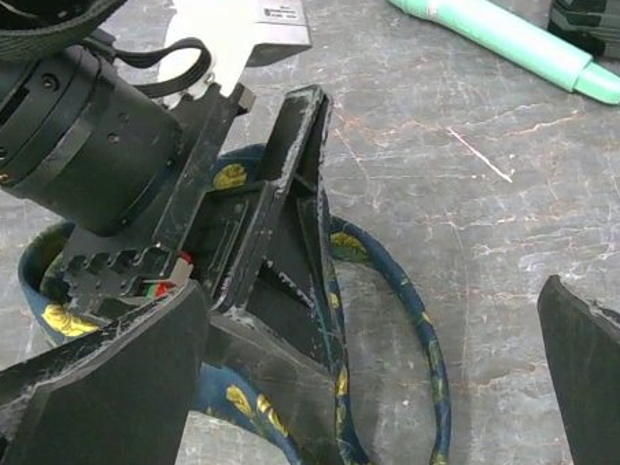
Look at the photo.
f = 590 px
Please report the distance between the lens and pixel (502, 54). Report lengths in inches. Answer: 18.5 inches
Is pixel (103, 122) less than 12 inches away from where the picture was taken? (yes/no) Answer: yes
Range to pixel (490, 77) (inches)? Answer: 18.8 inches
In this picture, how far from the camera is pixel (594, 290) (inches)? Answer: 14.8 inches
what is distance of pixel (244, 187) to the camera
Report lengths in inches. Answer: 8.8 inches
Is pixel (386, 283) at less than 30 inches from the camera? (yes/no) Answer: yes
